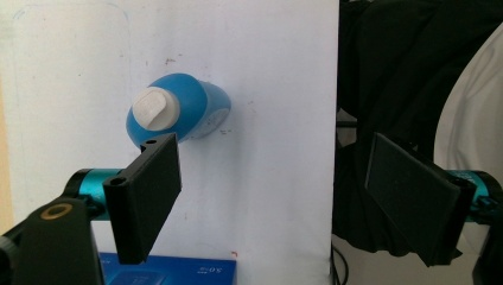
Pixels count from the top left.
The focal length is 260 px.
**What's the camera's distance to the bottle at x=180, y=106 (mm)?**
About 205 mm.

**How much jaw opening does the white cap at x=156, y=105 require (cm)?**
About 3.3 cm.

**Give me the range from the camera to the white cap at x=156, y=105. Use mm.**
About 188 mm.

